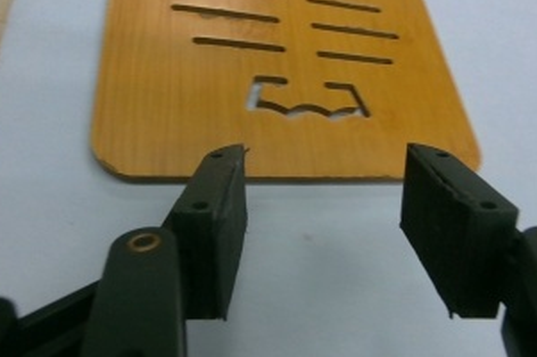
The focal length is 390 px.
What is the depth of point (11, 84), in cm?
11.7
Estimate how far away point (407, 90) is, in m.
0.160
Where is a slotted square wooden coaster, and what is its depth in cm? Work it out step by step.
Position in the image: (272, 52)
Edge pixels: (102, 55), (441, 55)
Span in the image = 441 - 102 = 339 px
Real span ≈ 14.0 cm
Distance from the camera = focal length * real span / span in the image = 390 * 14.0 / 339 = 16.1 cm
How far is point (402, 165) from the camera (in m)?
0.141
